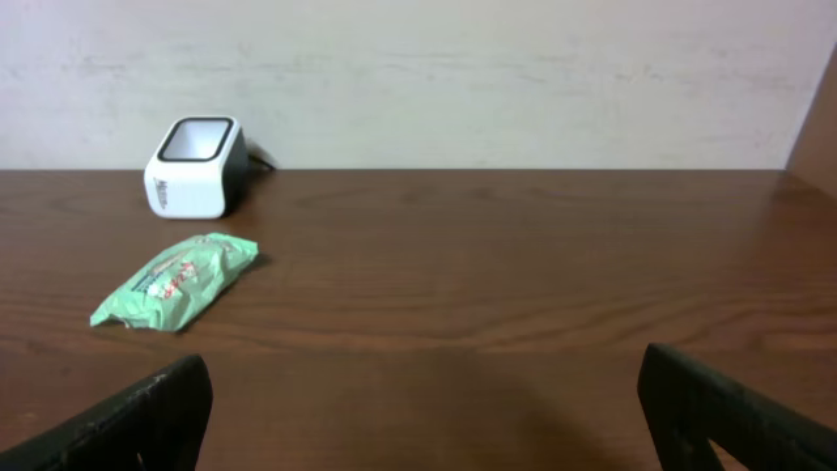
If the gripper moved left, as seen from its wrist camera, would that carry it toward the white barcode scanner at 196,170?
Yes
Suppose a hand presses on the camera-view left side of the white barcode scanner at 196,170 and shoves it sideways; will the white barcode scanner at 196,170 go away from the gripper or toward the gripper?
Toward the gripper
Suppose you trimmed away the left half of the picture. Would most of the mint-green packet at 173,288 remain?
No
